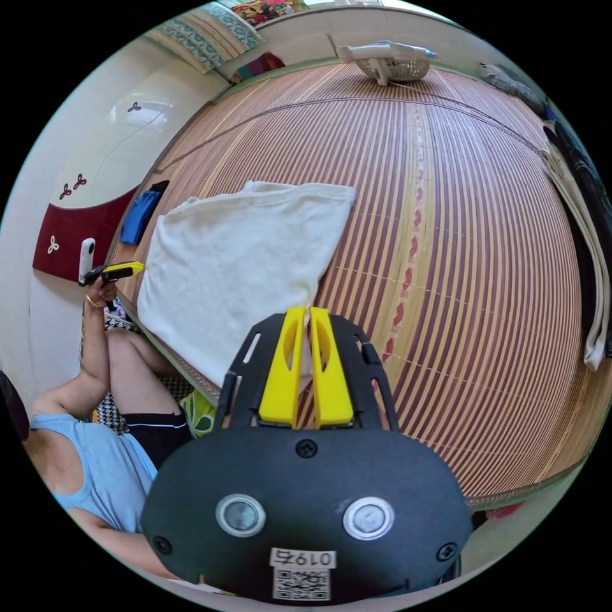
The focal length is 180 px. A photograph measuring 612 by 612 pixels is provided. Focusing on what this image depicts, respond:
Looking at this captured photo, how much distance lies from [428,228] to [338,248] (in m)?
0.156

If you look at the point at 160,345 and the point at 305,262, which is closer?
the point at 305,262

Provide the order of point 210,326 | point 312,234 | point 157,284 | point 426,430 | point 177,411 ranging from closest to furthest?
point 426,430, point 312,234, point 210,326, point 157,284, point 177,411

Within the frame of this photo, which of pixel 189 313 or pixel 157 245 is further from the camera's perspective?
pixel 157 245

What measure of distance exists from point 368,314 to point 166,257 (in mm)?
654

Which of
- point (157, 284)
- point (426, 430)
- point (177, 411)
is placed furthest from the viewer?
point (177, 411)

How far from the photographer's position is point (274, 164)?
1.215 ft

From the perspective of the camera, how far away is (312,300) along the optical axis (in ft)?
0.927

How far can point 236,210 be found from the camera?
375mm

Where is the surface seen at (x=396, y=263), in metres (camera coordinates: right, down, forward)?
(0.135, -0.072, 0.249)

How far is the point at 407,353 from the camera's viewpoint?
22.8 cm

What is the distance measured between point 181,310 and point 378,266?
0.518 meters

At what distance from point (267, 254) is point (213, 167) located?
0.516 metres

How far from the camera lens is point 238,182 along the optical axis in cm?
40.8

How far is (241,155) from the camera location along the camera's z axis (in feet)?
1.412

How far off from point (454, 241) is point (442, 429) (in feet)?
0.947

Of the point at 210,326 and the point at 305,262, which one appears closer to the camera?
the point at 305,262

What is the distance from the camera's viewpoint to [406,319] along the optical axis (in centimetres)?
23.5

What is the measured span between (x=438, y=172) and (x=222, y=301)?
52.8cm

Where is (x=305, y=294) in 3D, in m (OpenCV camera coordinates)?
(-0.004, -0.027, 0.290)

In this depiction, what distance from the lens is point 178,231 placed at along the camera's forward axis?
0.466 meters

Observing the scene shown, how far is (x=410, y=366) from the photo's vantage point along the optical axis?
0.732 ft

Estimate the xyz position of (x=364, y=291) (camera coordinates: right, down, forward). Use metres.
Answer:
(0.086, -0.030, 0.265)
